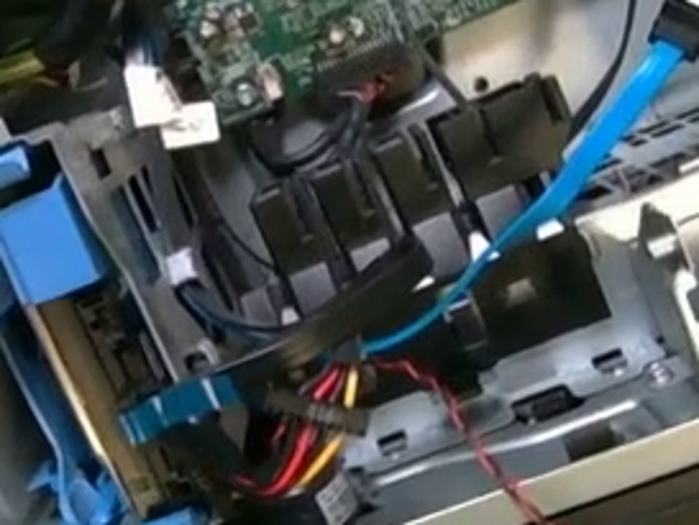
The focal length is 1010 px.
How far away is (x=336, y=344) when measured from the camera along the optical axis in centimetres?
23.7

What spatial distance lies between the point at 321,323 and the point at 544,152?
111 millimetres

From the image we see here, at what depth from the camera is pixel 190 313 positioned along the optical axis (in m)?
0.32

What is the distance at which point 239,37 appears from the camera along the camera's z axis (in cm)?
37.5

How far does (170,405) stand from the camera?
226mm

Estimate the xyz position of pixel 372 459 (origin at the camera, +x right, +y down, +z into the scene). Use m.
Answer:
(0.006, 0.061, 0.321)

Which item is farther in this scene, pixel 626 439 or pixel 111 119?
pixel 111 119

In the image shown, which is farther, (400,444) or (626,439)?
(400,444)

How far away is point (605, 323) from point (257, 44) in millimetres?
160

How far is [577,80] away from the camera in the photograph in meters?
0.40

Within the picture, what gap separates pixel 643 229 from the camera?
0.28 metres

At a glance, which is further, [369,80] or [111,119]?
[369,80]

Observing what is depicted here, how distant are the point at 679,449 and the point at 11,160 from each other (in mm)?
175

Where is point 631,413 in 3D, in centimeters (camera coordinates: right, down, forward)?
(7.6, 4.1, 29.0)

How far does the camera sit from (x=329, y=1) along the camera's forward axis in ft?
1.22

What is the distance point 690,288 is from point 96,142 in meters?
0.16

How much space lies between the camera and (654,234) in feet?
0.84

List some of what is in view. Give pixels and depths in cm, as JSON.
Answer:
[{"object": "open computer case", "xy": [597, 500], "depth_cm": 25.8}]
